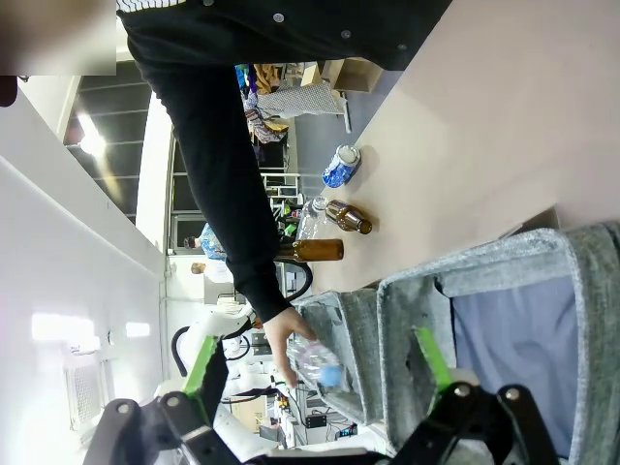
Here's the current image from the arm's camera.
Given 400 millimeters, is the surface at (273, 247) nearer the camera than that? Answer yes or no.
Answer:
no
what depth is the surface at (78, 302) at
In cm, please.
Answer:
about 271.2 centimeters
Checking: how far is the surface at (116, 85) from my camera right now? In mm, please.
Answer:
about 5259 millimeters
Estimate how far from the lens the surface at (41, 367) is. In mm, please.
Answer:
about 1897 millimeters
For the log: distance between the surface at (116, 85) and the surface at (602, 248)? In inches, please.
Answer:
about 271.9 inches
